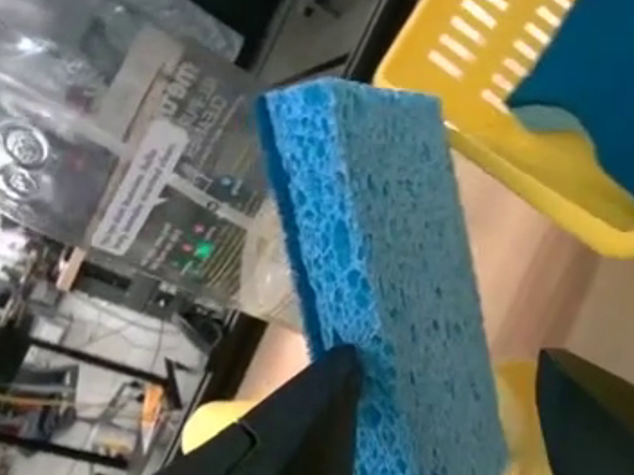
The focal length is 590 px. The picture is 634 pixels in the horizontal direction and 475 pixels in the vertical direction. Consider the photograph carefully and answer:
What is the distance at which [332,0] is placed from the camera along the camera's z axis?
3.53 metres

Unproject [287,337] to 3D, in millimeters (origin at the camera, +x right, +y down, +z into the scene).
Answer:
(-16, 57, 335)

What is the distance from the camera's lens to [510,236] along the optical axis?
8.01 inches

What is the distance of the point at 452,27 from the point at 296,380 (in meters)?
0.16

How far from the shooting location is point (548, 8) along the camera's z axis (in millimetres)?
203

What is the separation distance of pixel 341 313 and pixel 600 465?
55mm

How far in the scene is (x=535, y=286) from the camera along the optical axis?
182 mm

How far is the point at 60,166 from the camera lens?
19.0 centimetres

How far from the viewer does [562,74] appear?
0.631ft

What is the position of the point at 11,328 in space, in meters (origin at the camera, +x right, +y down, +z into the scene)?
(-1.446, 0.444, 2.999)

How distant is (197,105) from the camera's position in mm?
210

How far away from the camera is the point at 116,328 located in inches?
137.64

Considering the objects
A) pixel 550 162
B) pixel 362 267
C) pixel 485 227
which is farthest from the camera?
pixel 485 227

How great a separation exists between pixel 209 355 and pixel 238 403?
0.245 feet

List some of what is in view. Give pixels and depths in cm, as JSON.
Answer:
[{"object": "blue sponge", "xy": [380, 330], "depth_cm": 11.0}]

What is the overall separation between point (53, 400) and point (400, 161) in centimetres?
367.0

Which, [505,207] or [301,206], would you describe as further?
[505,207]

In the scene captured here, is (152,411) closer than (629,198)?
No
